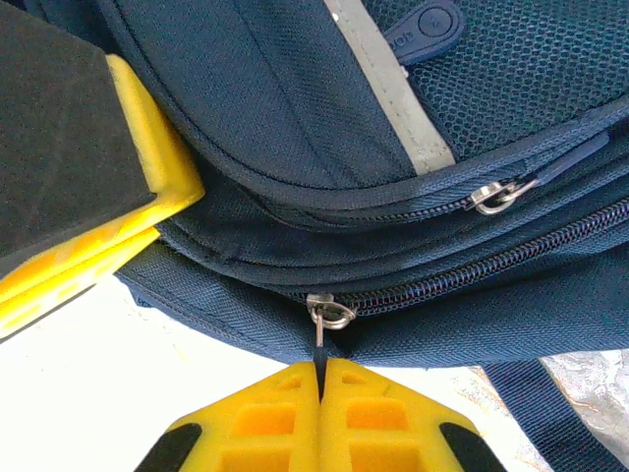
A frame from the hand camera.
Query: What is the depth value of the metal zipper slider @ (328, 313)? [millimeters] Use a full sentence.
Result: The estimated depth of the metal zipper slider @ (328, 313) from the camera is 118 millimeters.
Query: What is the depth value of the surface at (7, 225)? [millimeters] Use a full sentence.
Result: The estimated depth of the surface at (7, 225) from the camera is 57 millimeters.
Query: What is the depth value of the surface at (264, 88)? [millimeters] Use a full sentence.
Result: The estimated depth of the surface at (264, 88) from the camera is 106 millimeters.
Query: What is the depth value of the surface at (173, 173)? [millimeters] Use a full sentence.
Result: The estimated depth of the surface at (173, 173) from the camera is 90 millimeters.
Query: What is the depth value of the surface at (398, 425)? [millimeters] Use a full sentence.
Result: The estimated depth of the surface at (398, 425) from the camera is 70 millimeters.
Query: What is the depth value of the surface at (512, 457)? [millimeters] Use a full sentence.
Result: The estimated depth of the surface at (512, 457) from the camera is 168 millimeters.
